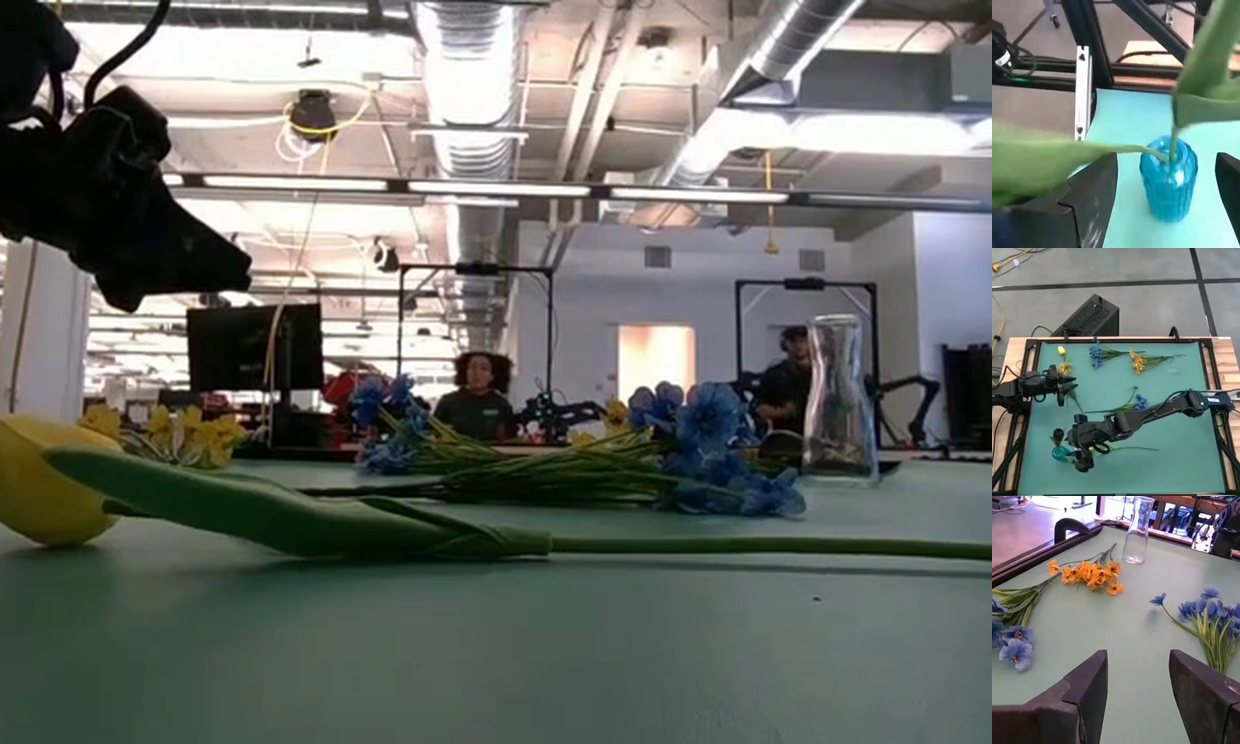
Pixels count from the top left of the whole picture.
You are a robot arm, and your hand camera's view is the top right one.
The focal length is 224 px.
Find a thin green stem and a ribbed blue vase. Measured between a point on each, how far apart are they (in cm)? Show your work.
Thin green stem: pixel (1158, 153), depth ~ 18.3 cm
Ribbed blue vase: pixel (1169, 182), depth ~ 19.1 cm
Difference in the image plane ~ 2.8 cm
Depth difference = 19.1 - 18.3 = 0.8 cm
Distance = sqrt(difference in the image plane**2 + depth difference**2) = sqrt(2.8**2 + 0.8**2) = 2.9 cm
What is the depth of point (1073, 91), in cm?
42.0
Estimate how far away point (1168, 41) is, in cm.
30.4
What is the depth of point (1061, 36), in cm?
187.2
